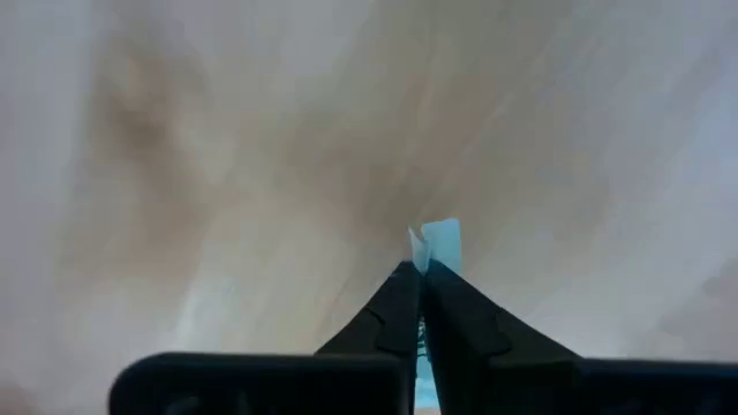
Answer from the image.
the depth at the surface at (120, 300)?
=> 5 inches.
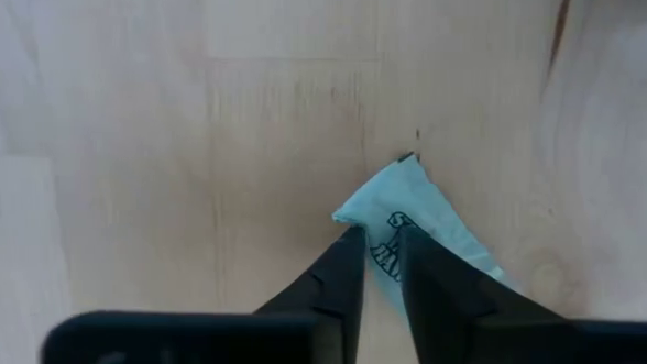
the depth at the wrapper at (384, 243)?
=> 4 inches.
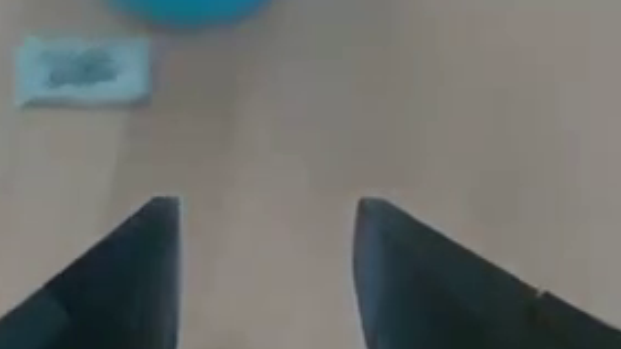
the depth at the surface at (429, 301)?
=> 3 inches.
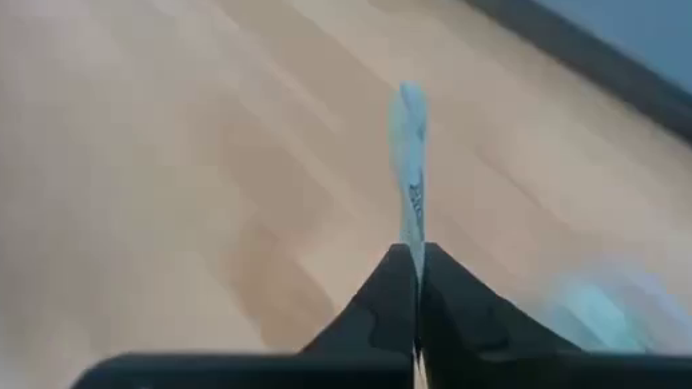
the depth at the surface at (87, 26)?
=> 17 inches.
